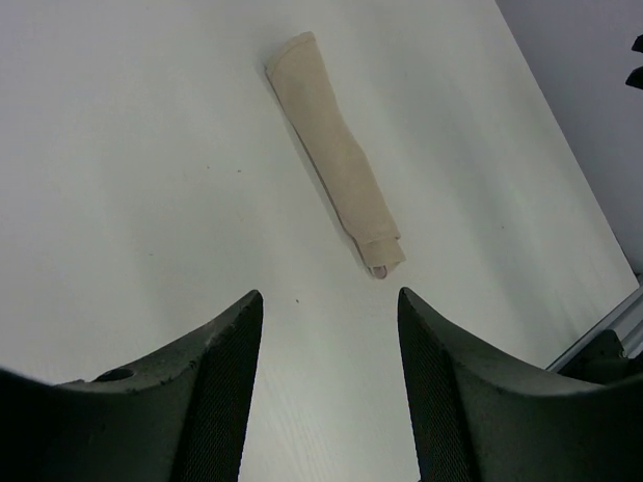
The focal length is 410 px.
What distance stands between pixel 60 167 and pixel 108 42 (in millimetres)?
133

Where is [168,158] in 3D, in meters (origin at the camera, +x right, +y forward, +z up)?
(-0.139, 0.372, 0.075)

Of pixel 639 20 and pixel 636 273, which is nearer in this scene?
pixel 639 20

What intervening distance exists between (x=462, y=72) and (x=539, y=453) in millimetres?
635

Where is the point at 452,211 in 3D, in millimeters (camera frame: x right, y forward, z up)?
(165, 508, 37)

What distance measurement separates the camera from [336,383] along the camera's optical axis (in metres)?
0.384

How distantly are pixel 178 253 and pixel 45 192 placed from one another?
0.363 ft

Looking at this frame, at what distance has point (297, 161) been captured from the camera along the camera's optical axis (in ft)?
1.410

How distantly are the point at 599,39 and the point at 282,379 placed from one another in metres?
0.704

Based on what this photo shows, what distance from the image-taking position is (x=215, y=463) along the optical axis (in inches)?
3.53

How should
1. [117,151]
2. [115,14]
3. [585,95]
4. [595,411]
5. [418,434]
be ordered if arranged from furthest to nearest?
[585,95] → [115,14] → [117,151] → [418,434] → [595,411]

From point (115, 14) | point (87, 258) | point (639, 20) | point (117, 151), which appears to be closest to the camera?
point (87, 258)

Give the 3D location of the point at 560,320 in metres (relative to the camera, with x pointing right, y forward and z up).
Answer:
(0.324, 0.541, -0.108)

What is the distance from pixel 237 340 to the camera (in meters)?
0.108

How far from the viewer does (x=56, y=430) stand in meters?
0.044

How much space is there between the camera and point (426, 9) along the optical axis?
59.7 cm

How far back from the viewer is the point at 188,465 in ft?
0.242

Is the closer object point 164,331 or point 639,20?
point 164,331

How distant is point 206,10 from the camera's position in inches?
16.99

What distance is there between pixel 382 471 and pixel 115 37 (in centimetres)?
47.8

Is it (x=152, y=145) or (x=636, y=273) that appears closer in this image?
(x=152, y=145)

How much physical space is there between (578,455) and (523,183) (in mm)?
612

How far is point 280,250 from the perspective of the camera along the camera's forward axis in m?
0.396
